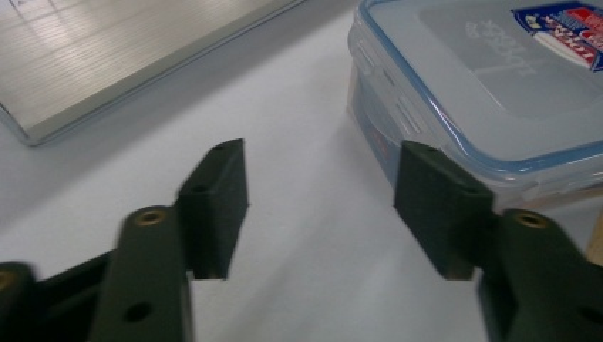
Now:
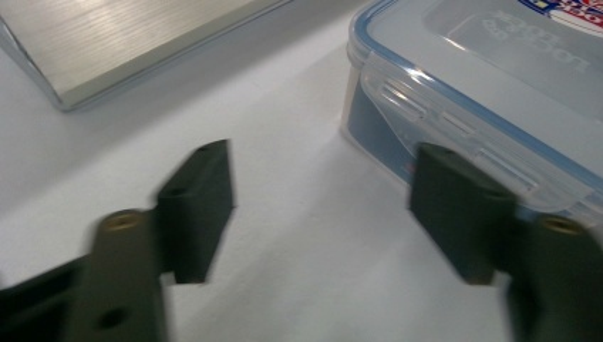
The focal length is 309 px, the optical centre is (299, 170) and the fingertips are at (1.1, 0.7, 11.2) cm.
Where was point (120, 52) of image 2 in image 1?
[88, 85]
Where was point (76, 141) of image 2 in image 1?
[45, 173]
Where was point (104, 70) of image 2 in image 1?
[71, 103]
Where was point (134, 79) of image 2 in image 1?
[102, 110]
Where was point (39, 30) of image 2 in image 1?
[4, 72]
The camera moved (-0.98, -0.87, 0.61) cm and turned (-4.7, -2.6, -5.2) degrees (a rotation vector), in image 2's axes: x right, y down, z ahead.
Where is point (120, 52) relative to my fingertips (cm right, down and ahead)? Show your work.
Match in image 1: (88, 85)
Lens distortion: small
With the camera's turn undone = (88, 85) rotated by (4.7, 2.6, 5.2) degrees = (112, 42)
Parallax in y = 42 - 52 = -10 px
Pixels from centre = 42 - 170 = -128 px
Depth = (focal length * move down - pixels from centre * move ahead) / parallax = (309 * (-0.87) - (-128) * 0.61) / (-10) = (-268.83 - (-78.08)) / (-10) = -190.75 / (-10) = 19.1 cm
Right of the camera ≈ -11.2 cm
Down from the camera ≈ -7.4 cm
From the fingertips = (right, down, depth) - fingertips = (-11.2, -7.4, 19.1) - (1.1, 0.7, 11.2) = (-12.3, -8.1, 7.9) cm
Between the fingers? no
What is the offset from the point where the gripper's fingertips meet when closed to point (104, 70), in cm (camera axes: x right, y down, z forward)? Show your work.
Match in image 1: (71, 103)
Lens distortion: small
With the camera's turn undone = (71, 103) rotated by (4.7, 2.6, 5.2) degrees = (95, 59)
Parallax in y = 59 - 70 = -11 px
Pixels from centre = 59 - 170 = -111 px
Depth = (focal length * move down - pixels from centre * move ahead) / parallax = (309 * (-0.87) - (-111) * 0.61) / (-11) = (-268.83 - (-67.71)) / (-11) = -201.12 / (-11) = 18.3 cm
Right of the camera ≈ -11.7 cm
Down from the camera ≈ -6.0 cm
From the fingertips = (right, down, depth) - fingertips = (-11.7, -6.0, 18.3) - (1.1, 0.7, 11.2) = (-12.8, -6.7, 7.1) cm
Between the fingers? no
